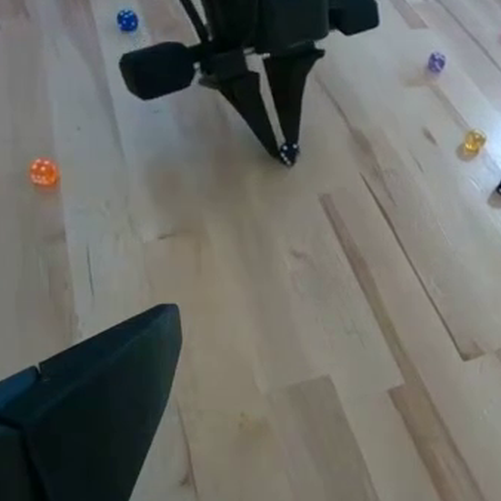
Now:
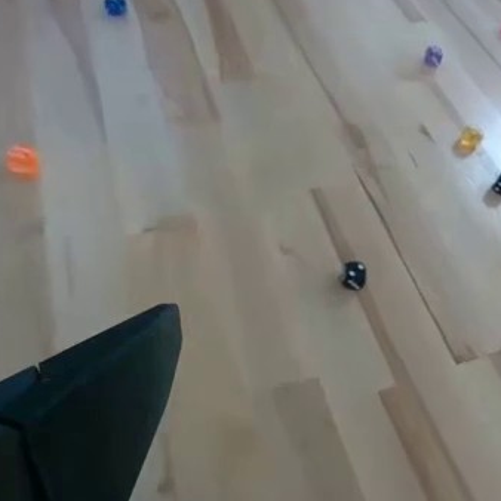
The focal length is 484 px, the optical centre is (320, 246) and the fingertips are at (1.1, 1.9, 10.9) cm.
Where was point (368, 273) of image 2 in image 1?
[376, 275]
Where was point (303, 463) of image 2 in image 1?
[316, 458]
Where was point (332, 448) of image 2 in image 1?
[344, 444]
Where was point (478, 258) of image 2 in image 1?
[483, 258]
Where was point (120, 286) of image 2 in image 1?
[138, 291]
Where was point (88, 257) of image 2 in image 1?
[107, 263]
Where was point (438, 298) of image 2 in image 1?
[444, 298]
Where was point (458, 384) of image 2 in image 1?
[466, 381]
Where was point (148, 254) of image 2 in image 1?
[165, 260]
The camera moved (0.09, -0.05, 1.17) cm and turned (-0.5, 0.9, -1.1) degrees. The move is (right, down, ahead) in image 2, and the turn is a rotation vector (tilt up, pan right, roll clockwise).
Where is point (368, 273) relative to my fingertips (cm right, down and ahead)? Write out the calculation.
Match in image 1: (376, 275)
Lens distortion: small
Without the rotation = (376, 275) rotated by (0.5, -0.9, 1.1) degrees = (368, 272)
Shift in y = 272 - 273 = -1 px, too small to triangulate
Estimated depth: about 32.9 cm
Right of the camera = (x - centre x) * depth / focal length = (368 - 320) * 32.9 / 484 = 3.3 cm
Down from the camera = (y - centre y) * depth / focal length = (273 - 246) * 32.9 / 484 = 1.8 cm
From the fingertips = (right, down, depth) - fingertips = (3.3, 1.8, 32.9) - (1.1, 1.9, 10.9) = (2.2, -0.1, 22.0) cm
Would the fingertips close on that exact spot? no
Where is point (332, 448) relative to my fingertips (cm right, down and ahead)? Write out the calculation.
Match in image 1: (344, 444)
Lens distortion: small
Without the rotation = (344, 444) rotated by (0.5, -0.9, 1.1) degrees = (333, 439)
Shift in y = 439 - 448 = -9 px, too small to triangulate
Estimated depth: about 26.0 cm
Right of the camera = (x - centre x) * depth / focal length = (332 - 320) * 26.0 / 484 = 0.6 cm
Down from the camera = (y - centre y) * depth / focal length = (448 - 246) * 26.0 / 484 = 10.9 cm
From the fingertips = (right, down, depth) - fingertips = (0.6, 10.9, 26.0) - (1.1, 1.9, 10.9) = (-0.5, 9.0, 15.1) cm
Would the fingertips close on that exact spot? no
